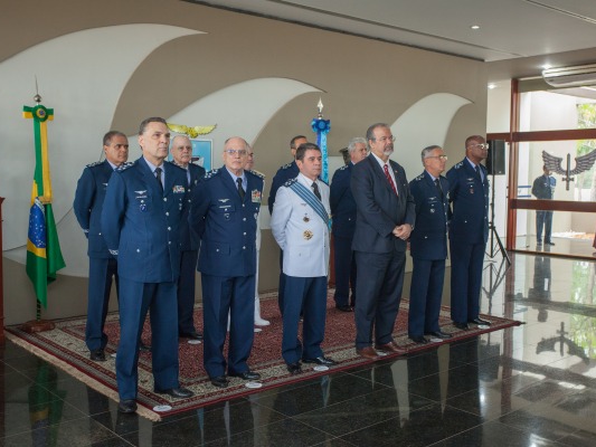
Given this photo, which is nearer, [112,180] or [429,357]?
[112,180]

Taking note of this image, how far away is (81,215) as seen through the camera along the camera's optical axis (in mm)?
4588

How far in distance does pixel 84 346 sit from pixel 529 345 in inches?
137

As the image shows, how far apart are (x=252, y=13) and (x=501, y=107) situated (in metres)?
7.69

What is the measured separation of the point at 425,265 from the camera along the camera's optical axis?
199 inches

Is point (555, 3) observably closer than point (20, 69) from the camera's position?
No

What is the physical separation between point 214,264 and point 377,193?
1.29 metres

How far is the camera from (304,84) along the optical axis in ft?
25.2

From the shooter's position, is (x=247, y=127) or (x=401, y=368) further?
(x=247, y=127)

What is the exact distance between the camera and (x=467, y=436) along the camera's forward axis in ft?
10.8

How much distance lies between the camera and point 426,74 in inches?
363

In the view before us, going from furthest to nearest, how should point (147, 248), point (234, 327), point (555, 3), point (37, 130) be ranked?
point (555, 3) > point (37, 130) > point (234, 327) > point (147, 248)

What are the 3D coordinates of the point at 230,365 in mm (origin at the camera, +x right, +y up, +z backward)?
(-432, -919, -4168)

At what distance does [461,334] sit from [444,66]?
5.28m

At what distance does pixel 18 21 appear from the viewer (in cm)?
556

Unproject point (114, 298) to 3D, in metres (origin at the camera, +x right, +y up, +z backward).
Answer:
(-1.80, -0.74, -6.38)

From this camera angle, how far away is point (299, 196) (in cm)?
423

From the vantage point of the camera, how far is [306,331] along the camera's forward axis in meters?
4.48

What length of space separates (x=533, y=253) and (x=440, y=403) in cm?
857

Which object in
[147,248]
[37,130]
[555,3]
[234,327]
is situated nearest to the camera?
[147,248]

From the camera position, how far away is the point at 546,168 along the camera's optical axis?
1172cm

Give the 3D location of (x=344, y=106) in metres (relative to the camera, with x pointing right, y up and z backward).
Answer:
(0.59, 1.47, -8.12)

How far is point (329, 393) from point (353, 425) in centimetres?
50
